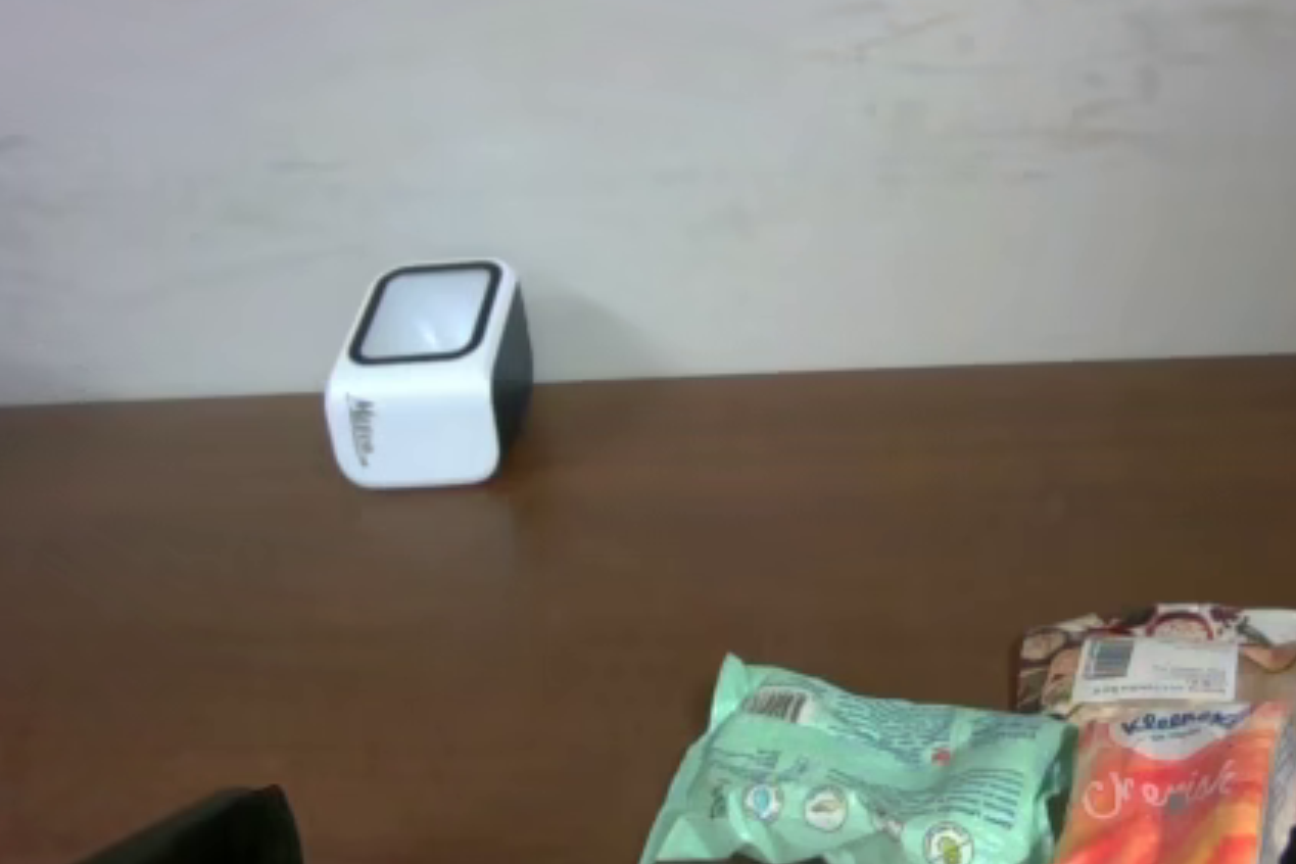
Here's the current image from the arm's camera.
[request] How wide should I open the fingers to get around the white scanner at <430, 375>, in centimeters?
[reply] Somewhere near 11.0 cm.
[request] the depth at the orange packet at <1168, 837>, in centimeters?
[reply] Roughly 22.5 cm.
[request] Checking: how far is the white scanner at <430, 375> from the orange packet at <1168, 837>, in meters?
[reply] Best guess: 0.407 m.
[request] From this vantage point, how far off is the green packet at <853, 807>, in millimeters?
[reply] Approximately 263 mm.
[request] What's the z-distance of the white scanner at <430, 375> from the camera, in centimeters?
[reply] 50.4 cm or so.
